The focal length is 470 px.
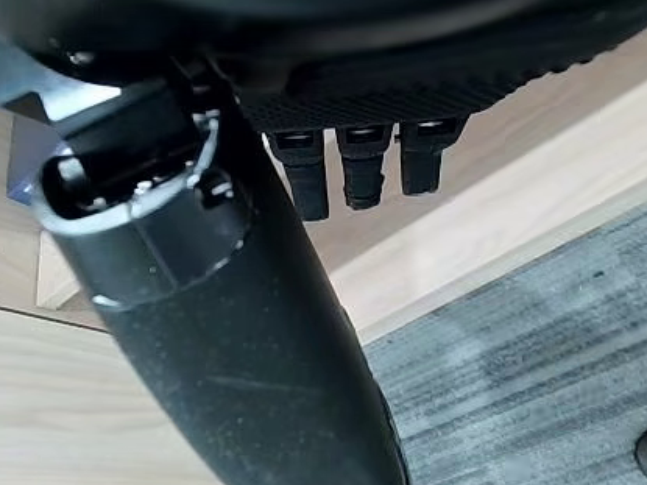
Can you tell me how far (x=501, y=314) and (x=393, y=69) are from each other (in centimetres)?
65.0

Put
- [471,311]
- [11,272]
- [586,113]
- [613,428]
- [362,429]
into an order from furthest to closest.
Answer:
[471,311]
[613,428]
[11,272]
[586,113]
[362,429]

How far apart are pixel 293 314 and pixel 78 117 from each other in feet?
0.130

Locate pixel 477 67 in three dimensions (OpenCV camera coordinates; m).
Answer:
(0.022, -0.025, 0.068)

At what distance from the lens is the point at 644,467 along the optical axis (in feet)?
1.740

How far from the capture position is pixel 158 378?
2.79 inches

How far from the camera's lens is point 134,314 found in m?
0.064

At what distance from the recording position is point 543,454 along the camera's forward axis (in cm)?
58.6

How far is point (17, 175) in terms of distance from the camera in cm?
47.9

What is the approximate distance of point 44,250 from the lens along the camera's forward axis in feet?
1.529

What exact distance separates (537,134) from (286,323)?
0.358 meters

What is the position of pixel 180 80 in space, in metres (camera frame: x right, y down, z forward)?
(-0.019, -0.021, 0.061)

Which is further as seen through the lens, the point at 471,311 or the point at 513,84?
the point at 471,311

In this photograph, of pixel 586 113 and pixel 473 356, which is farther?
pixel 473 356

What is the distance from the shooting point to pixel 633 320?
0.582m

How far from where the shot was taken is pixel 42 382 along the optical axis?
0.421 meters

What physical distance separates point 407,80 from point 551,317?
0.636 meters

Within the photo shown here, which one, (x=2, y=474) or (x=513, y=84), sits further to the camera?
(x=2, y=474)

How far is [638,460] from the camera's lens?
0.537 metres

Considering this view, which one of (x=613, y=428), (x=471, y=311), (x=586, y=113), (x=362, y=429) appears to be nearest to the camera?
(x=362, y=429)

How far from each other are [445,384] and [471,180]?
0.376m

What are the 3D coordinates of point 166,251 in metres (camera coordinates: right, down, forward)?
(-0.020, 0.001, 0.060)
